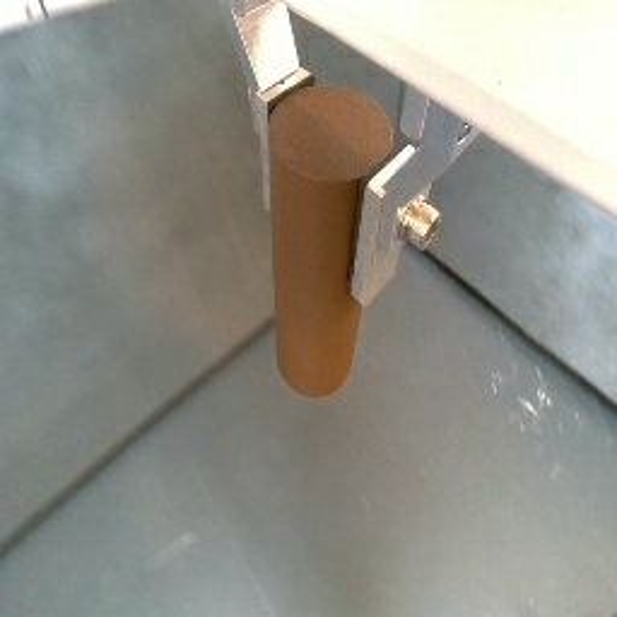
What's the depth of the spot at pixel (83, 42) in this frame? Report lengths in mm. 244 mm
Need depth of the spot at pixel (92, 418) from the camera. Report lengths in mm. 254 mm
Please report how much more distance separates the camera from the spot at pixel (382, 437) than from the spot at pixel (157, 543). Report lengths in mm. 36 mm
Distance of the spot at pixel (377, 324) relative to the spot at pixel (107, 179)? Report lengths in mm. 221 mm
